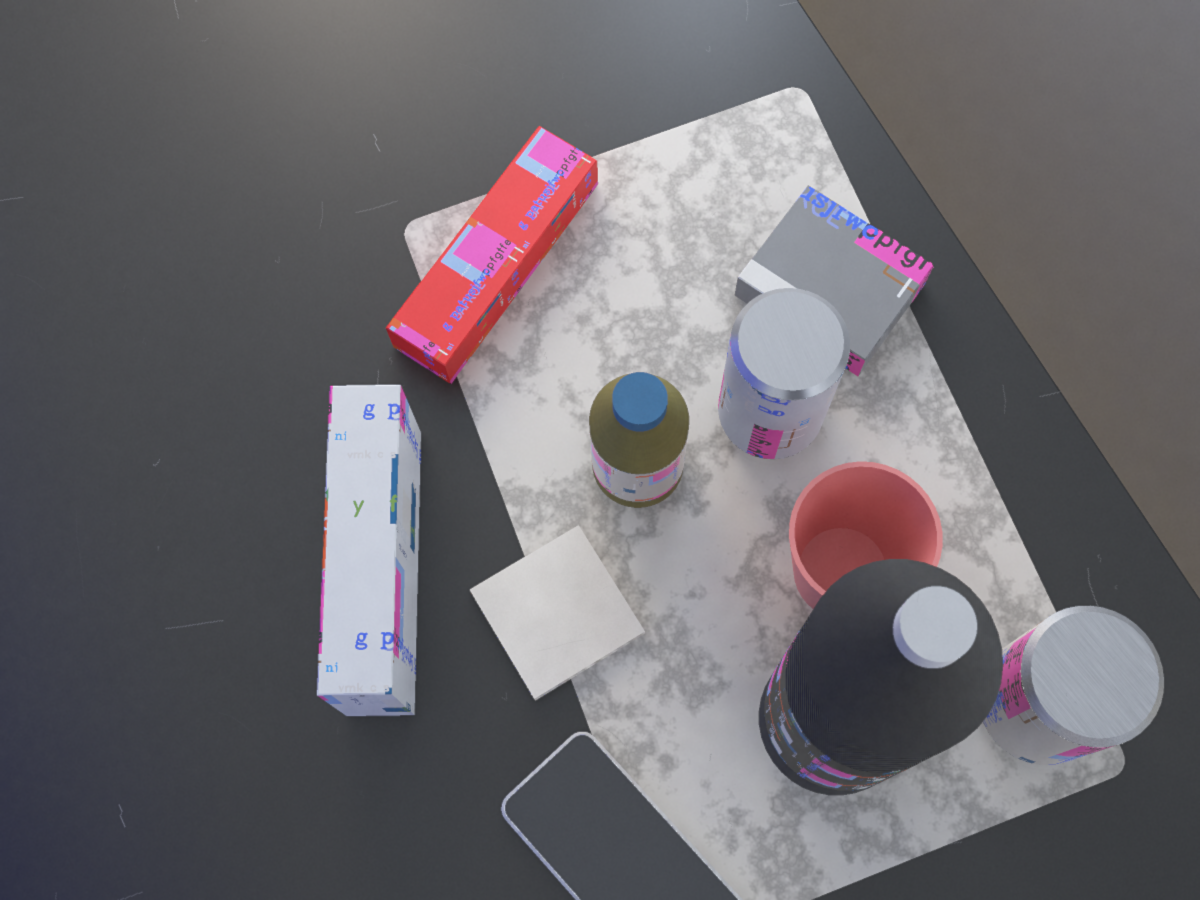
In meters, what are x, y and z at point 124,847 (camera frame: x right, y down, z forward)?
(-0.276, 0.230, 0.874)

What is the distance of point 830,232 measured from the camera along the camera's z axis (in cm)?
94.6

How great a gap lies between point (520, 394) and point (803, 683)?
0.34 m

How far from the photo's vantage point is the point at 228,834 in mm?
875

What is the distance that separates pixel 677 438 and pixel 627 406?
0.04 metres

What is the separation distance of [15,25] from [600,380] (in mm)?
479

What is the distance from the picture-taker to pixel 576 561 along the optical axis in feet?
2.98

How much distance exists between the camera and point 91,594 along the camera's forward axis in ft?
3.01

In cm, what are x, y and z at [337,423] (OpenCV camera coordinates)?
(-14.8, -1.5, 85.0)

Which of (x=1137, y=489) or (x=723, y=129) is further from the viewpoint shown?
(x=1137, y=489)

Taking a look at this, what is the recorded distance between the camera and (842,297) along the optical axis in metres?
0.93

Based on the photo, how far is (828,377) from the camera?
0.82 metres

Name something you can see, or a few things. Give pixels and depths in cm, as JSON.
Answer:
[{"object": "tile", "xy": [557, 612], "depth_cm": 90.1}, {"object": "can", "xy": [1075, 687], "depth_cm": 78.2}]

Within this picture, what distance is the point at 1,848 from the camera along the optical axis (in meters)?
0.87

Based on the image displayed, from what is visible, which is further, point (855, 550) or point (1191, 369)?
point (1191, 369)

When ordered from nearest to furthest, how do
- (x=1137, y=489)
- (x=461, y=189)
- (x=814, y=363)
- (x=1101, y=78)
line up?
(x=814, y=363), (x=461, y=189), (x=1101, y=78), (x=1137, y=489)

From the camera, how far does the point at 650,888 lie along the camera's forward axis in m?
0.85

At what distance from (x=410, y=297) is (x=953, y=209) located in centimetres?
96.6
